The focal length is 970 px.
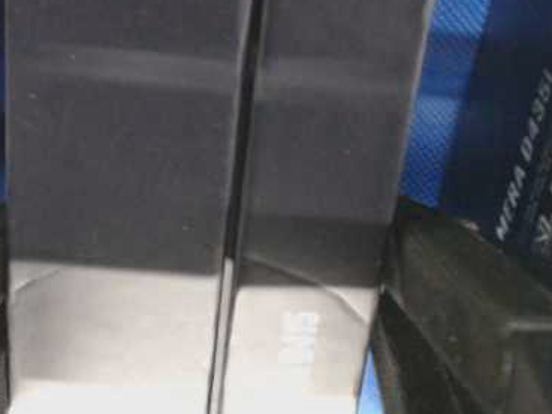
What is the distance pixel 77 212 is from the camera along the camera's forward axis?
0.131 meters

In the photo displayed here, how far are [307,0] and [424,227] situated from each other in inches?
1.32

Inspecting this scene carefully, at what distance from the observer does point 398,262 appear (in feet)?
0.423

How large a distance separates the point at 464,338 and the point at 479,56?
115 mm

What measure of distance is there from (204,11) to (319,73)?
0.017 m

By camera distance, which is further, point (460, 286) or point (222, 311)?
point (222, 311)

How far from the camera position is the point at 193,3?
0.385 ft

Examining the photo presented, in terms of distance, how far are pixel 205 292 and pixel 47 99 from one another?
0.035 m

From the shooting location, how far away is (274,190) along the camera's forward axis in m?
0.130

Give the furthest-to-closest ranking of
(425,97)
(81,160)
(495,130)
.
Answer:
(425,97) > (495,130) > (81,160)

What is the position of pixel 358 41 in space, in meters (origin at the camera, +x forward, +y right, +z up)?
(0.121, 0.010, 0.021)

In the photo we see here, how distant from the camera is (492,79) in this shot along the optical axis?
0.192 metres

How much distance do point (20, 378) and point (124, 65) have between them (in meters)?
0.054

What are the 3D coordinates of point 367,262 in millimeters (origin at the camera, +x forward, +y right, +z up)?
(135, 12, -8)

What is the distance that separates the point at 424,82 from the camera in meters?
0.220

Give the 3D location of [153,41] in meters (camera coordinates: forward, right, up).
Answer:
(0.120, -0.015, 0.021)

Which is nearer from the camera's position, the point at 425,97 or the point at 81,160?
the point at 81,160

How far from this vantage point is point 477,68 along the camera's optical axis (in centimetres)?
20.7

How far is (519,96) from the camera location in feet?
0.553

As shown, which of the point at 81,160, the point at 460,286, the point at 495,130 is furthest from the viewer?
the point at 495,130

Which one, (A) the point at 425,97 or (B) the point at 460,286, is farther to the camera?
(A) the point at 425,97

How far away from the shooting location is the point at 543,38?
0.522 feet
